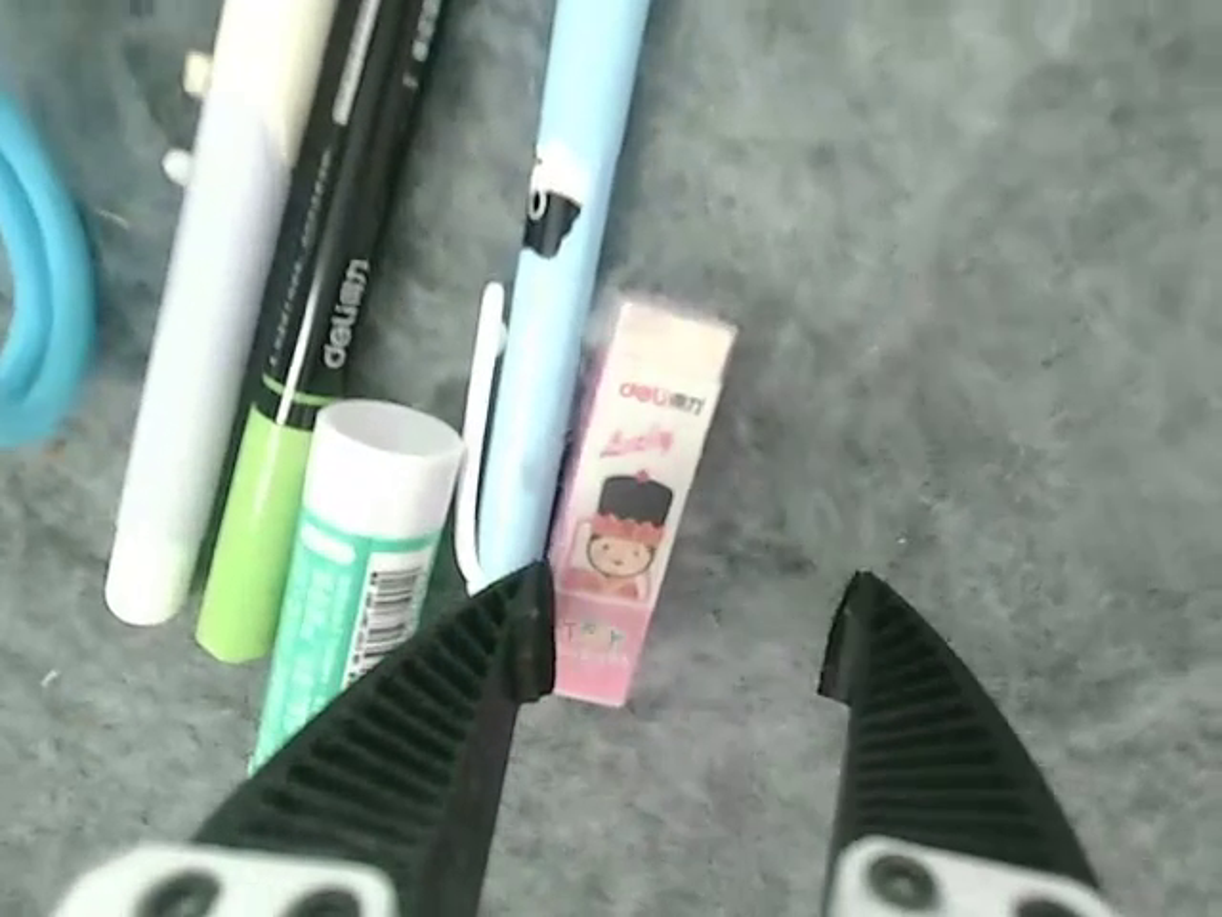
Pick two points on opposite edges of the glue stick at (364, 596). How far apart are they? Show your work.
Physical size ≈ 1.8 cm
Edges: (287, 580), (421, 609)
Size in the image = √((421 − 287)² + (609 − 580)²) = 137 px
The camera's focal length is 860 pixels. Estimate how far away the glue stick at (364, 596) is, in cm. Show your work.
Distance from the camera = focal length × physical size ÷ size in the image = 860 × 1.8 ÷ 137 = 11.3 cm
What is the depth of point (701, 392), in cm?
11.3
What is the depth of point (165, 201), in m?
0.12
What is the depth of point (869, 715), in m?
0.10
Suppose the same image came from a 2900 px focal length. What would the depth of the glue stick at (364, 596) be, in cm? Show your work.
Distance from the camera = focal length × physical size ÷ size in the image = 2900 × 1.8 ÷ 137 = 38.1 cm
